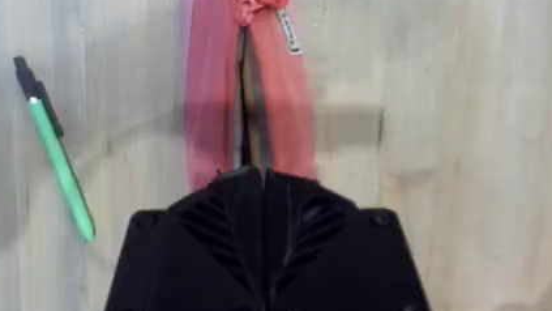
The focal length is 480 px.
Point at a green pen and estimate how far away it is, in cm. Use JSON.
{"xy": [50, 130], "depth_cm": 35.4}
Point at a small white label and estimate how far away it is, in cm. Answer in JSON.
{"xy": [294, 43], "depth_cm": 32.1}
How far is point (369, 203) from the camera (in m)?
0.39
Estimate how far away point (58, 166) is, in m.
0.36
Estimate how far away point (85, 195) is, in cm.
36.9
